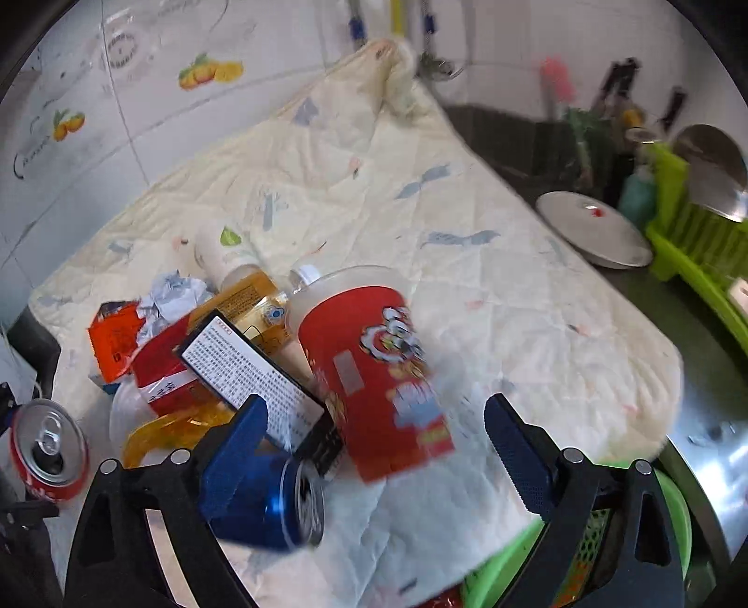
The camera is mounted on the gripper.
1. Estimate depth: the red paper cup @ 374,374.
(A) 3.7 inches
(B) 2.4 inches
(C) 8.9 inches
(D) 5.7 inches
D
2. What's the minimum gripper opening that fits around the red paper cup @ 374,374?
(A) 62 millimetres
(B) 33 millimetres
A
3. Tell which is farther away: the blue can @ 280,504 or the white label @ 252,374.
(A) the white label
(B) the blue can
A
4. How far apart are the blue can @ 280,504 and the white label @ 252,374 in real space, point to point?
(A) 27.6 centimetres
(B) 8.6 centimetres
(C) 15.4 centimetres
B
